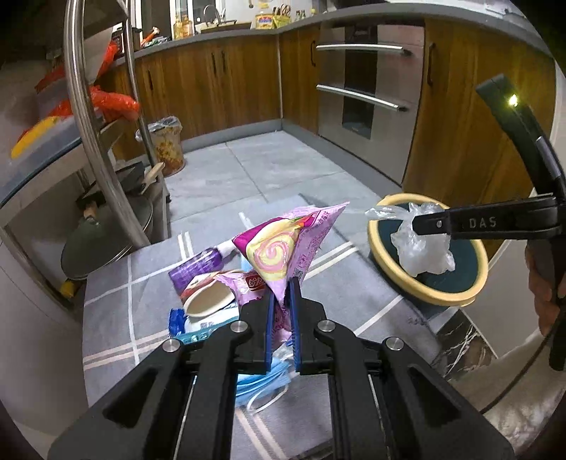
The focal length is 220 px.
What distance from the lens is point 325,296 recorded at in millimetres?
293

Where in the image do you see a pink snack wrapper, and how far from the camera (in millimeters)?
(283,247), 114 millimeters

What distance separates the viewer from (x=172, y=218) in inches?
32.12

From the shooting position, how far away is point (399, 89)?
0.534 m

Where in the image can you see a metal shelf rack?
(96,134)

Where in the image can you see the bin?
(382,258)

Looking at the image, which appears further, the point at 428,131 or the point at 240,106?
the point at 240,106

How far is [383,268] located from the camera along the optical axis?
292 millimetres

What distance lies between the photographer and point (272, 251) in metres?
0.114

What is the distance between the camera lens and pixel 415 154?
0.598 meters

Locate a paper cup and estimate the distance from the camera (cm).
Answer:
[205, 302], 24.4 cm

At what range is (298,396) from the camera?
7.69 inches

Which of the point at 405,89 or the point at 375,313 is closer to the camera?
the point at 375,313

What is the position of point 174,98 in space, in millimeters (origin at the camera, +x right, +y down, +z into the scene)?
(-658, -827, 1041)

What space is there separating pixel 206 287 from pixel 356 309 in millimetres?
199

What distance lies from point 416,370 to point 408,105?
2.519ft

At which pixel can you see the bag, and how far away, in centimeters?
(420, 244), 17.5 centimeters

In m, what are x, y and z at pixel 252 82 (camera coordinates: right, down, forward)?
(-0.189, -0.986, 1.188)

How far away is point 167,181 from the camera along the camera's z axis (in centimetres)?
105.2

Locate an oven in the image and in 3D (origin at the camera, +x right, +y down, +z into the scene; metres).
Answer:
(367, 96), at (0.339, -0.529, 0.678)

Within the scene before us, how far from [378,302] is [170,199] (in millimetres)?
943

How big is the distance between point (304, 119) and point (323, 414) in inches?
52.83
